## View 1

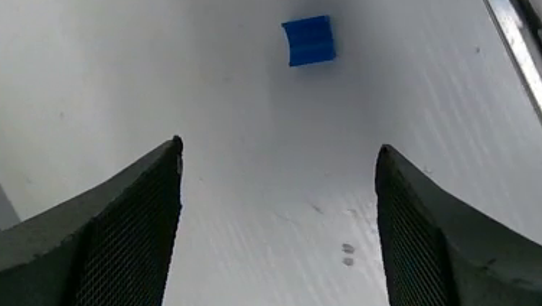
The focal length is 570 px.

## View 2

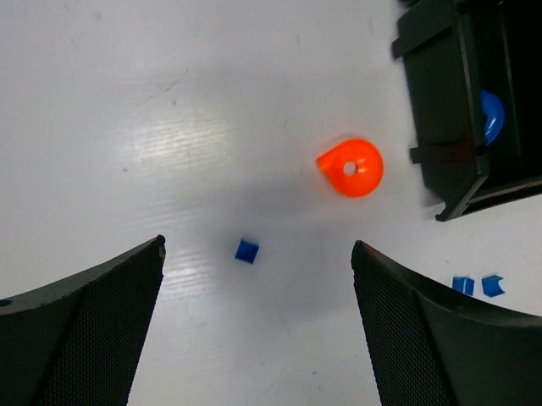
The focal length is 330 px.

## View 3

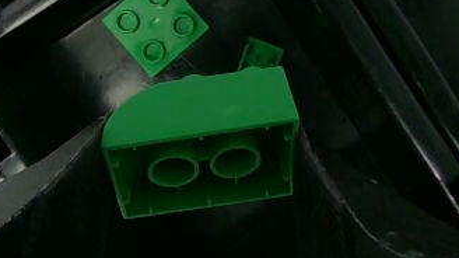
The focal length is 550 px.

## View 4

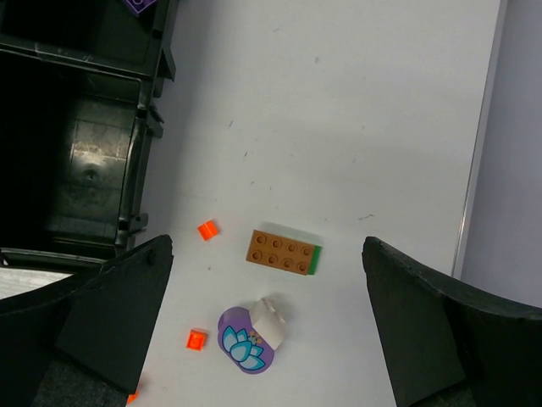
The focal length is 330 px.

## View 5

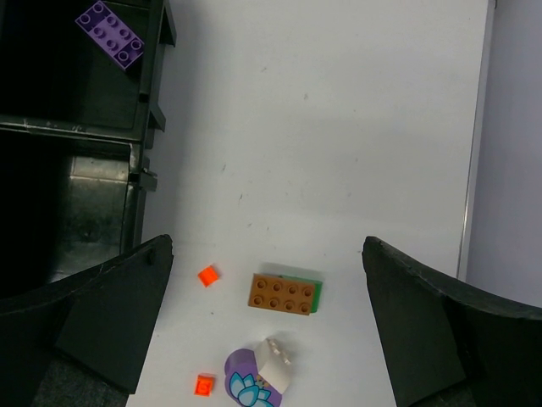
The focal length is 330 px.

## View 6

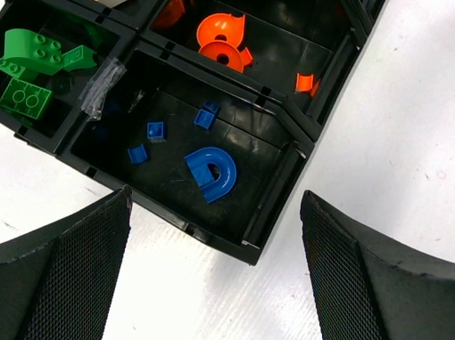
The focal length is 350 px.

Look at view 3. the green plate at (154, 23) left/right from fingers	23 millimeters left.
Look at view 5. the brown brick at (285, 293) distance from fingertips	197 millimeters.
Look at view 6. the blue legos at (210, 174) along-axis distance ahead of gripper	108 millimeters.
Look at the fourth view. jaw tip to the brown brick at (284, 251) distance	185 millimeters.
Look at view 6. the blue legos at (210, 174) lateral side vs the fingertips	Left.
